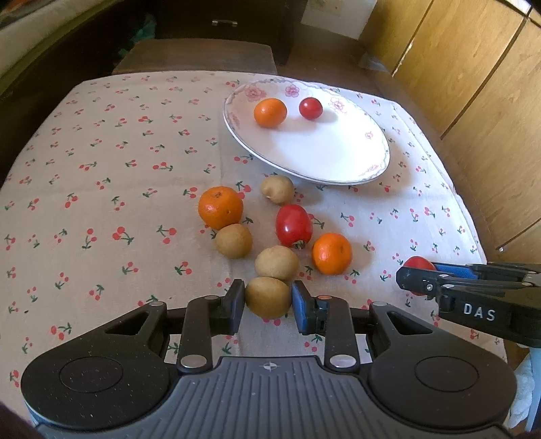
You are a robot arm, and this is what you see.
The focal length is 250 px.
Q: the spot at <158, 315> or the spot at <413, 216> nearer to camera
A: The spot at <158, 315>
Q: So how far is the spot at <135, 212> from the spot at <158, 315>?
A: 133mm
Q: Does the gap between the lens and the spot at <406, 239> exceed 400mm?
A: No
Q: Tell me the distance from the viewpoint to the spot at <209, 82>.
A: 310mm
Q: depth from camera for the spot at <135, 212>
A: 188mm
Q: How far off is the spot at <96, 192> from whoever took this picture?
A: 186mm
